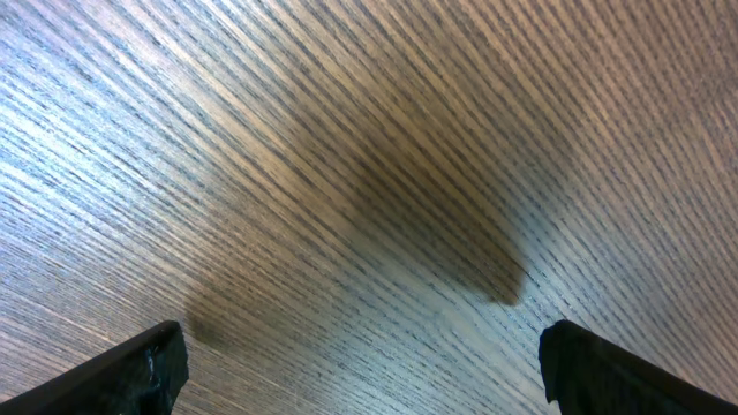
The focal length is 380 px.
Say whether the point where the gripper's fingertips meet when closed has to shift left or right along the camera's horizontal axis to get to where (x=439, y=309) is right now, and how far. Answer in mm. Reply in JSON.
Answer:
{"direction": "right", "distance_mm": 21}

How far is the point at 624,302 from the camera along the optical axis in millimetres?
110

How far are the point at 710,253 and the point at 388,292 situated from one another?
3.64 inches

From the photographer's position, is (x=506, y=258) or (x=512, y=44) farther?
(x=506, y=258)

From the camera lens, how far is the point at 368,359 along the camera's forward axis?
0.370 ft

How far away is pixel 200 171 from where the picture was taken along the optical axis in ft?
0.287

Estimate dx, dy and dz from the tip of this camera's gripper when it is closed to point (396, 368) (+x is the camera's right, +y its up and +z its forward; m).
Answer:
(0.009, -0.015, 0.020)

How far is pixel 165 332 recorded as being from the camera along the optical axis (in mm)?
86

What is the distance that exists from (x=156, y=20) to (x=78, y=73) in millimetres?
21

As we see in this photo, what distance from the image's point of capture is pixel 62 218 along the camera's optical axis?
9.0cm

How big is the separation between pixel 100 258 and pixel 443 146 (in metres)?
0.091

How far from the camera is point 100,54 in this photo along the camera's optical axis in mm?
77

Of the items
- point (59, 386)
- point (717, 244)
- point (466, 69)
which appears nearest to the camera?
point (59, 386)

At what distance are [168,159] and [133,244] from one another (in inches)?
1.01

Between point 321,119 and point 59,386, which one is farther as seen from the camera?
point 321,119

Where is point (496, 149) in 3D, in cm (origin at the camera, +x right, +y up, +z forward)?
(3.0, 1.4, 9.0)

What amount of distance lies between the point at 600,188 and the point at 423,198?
0.046 metres

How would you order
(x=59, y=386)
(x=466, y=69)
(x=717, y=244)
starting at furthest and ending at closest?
1. (x=717, y=244)
2. (x=466, y=69)
3. (x=59, y=386)

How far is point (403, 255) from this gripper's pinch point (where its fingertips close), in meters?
0.024

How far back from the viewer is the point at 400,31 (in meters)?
0.078

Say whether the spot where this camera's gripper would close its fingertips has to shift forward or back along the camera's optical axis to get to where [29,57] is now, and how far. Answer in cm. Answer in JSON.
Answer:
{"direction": "back", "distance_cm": 1.9}

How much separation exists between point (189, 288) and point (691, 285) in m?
0.144

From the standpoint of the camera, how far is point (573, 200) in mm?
96

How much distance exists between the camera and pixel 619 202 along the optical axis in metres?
0.097

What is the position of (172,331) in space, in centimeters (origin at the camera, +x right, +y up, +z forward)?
(-4.8, -2.9, 8.9)

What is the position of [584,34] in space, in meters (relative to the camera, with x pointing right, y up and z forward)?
(0.047, 0.038, 0.081)

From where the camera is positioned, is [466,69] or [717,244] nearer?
[466,69]
